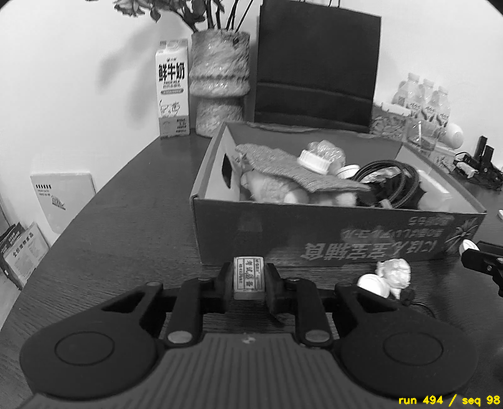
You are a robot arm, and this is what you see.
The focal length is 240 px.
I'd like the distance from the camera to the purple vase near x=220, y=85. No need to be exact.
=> ~42 centimeters
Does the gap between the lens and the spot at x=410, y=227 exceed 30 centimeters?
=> No
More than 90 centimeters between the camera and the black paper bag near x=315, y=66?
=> No
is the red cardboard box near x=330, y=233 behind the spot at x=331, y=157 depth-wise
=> No
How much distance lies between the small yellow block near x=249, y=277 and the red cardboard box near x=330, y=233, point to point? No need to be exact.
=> ~8 centimeters
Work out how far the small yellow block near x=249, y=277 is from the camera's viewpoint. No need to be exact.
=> ~13 centimeters
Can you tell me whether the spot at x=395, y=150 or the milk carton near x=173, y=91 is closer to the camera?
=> The spot at x=395, y=150
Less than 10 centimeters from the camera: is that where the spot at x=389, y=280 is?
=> No
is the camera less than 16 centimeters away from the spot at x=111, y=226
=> No
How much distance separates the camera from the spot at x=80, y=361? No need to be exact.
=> ~4 centimeters
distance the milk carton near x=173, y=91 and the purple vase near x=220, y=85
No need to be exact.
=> ~12 centimeters
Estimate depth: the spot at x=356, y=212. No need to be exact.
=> ~17 centimeters
